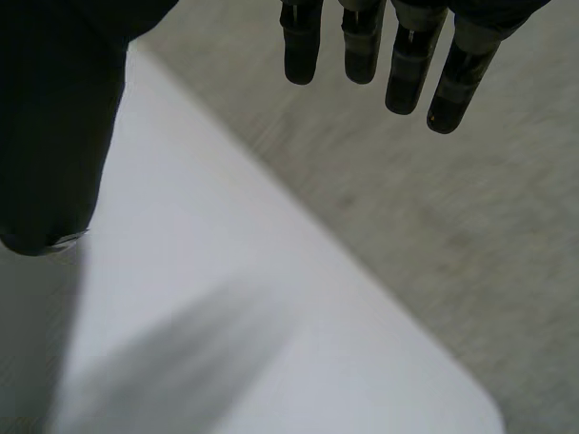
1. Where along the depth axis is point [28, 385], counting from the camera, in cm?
Close to 23.8 centimetres.
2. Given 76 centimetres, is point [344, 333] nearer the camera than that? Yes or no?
Yes.
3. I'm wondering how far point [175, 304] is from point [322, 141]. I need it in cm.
It's about 43.8 centimetres.
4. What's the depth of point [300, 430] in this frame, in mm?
About 344 millimetres from the camera.
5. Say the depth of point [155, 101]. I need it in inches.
Around 26.2 inches.
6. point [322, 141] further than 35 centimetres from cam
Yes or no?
Yes.
